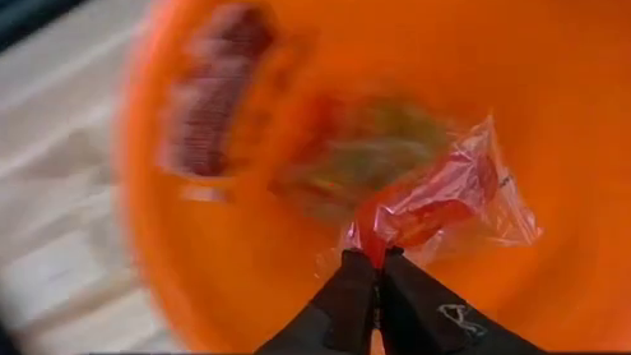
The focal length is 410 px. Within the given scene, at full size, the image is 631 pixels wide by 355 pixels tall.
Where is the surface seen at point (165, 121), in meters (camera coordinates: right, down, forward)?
(-0.044, -0.016, 0.123)

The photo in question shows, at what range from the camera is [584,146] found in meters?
0.14

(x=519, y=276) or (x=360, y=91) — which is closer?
(x=519, y=276)

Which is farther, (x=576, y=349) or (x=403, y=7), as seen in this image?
(x=403, y=7)

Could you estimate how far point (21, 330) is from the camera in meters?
0.25

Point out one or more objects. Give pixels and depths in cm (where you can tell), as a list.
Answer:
- red packet [213,83]: 14.1 cm
- clear wrapper [365,240]

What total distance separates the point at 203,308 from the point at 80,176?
17.0cm

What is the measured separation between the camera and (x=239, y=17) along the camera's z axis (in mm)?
133

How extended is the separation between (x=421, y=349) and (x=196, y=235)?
9.1 centimetres

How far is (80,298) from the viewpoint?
0.25m

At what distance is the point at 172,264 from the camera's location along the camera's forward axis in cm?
11.9

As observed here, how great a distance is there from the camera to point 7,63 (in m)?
0.25

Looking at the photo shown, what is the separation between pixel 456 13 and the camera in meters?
0.16

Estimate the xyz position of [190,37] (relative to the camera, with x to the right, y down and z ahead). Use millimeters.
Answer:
(-36, -40, 122)

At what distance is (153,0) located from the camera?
247mm

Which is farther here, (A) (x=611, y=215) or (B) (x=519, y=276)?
(B) (x=519, y=276)

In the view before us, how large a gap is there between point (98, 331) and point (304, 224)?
145mm

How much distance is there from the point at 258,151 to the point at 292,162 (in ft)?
0.08
